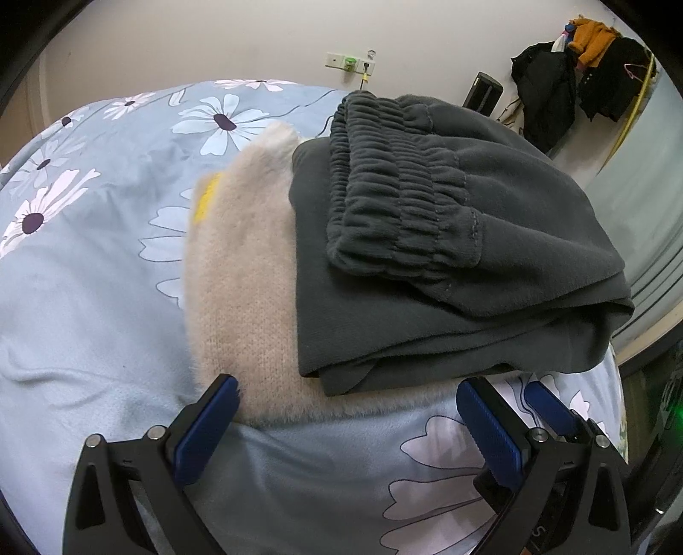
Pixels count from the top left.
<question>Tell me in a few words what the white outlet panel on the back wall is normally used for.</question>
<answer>Plugging in electrical devices</answer>
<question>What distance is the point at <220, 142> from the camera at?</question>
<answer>9.3 inches</answer>
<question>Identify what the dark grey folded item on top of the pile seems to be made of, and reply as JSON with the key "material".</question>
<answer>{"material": "fabric"}</answer>
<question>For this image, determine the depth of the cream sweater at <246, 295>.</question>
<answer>4.2 inches</answer>
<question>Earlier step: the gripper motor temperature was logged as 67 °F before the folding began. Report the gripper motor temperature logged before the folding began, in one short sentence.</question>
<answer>The gripper motor temperature was logged as 67 °F.</answer>
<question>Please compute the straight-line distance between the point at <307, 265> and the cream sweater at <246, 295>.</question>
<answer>1.1 inches</answer>
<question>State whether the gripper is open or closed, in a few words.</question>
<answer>The gripper is open.</answer>
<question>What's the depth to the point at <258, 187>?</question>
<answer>5.6 inches</answer>
